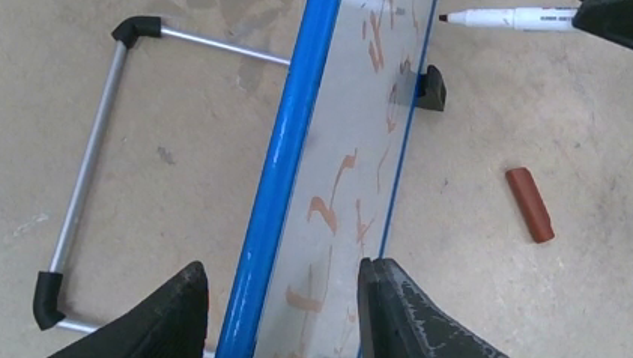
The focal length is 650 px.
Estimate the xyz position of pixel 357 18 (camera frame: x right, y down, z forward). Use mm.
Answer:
(9, -35, 142)

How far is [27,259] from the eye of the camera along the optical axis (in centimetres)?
30.4

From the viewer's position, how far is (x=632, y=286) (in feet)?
1.158

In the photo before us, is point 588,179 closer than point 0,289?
No

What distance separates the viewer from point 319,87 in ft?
0.390

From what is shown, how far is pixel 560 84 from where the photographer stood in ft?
1.204

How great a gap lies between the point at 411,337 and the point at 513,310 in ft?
0.856

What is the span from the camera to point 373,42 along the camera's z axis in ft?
0.561

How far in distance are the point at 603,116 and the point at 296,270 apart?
0.968 ft

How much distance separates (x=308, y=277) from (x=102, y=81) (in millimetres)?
217

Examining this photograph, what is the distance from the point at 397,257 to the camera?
333mm

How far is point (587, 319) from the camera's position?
345 millimetres

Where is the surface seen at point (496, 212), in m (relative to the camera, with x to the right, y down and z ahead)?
(0.097, 0.018, 0.347)

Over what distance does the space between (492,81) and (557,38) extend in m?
0.051

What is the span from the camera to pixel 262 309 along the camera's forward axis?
0.367 feet

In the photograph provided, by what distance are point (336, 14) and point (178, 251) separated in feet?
0.721

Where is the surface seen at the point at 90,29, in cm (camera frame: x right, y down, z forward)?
(-11.4, -7.6, 32.7)

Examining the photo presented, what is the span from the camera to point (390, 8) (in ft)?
0.615

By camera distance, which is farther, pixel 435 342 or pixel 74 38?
pixel 74 38

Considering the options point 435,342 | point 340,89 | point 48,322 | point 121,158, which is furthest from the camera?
point 121,158

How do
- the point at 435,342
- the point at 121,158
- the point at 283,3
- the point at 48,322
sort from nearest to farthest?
the point at 435,342, the point at 48,322, the point at 121,158, the point at 283,3

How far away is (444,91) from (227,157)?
119 millimetres

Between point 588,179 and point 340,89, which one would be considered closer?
point 340,89
